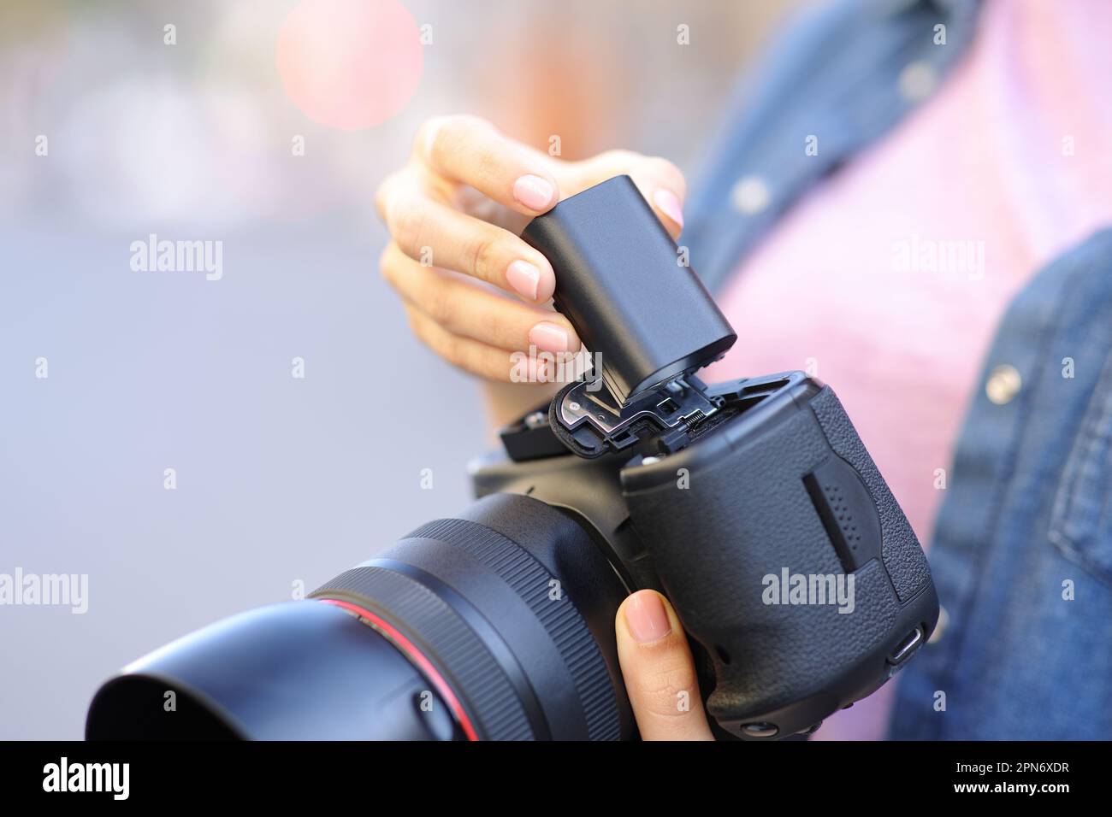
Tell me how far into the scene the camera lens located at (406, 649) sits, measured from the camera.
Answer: About 38.9 cm.
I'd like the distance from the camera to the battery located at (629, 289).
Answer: The battery located at (629, 289) sits about 40.5 cm away.
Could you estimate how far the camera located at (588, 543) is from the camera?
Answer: About 42.2 cm.
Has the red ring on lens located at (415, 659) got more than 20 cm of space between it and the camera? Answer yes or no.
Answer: yes
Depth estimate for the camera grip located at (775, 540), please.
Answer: Close to 38.1 cm.
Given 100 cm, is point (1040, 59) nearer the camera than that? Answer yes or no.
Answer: yes
